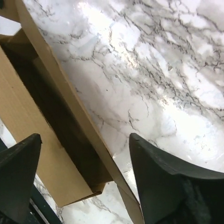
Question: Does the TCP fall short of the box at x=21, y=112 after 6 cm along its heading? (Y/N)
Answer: N

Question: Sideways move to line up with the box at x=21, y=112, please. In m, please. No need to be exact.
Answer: left by 0.06 m

